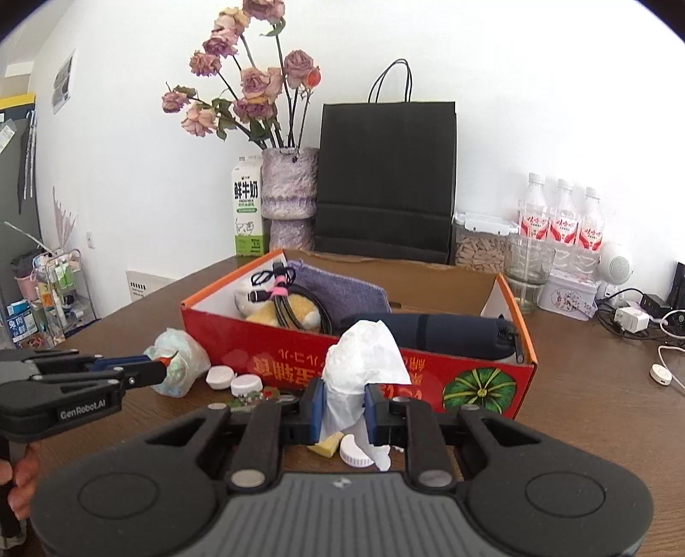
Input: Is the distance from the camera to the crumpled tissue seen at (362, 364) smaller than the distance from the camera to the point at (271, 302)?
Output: yep
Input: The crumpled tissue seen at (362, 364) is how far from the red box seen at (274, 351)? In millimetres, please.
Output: Roughly 153 mm.
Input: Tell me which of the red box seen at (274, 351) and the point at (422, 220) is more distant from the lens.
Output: The more distant is the point at (422, 220).
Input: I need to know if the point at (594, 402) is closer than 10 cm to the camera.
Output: nope
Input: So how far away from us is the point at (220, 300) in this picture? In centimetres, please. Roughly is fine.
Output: 35 cm from the camera.
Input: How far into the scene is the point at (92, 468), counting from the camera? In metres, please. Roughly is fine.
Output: It's 0.05 m away.
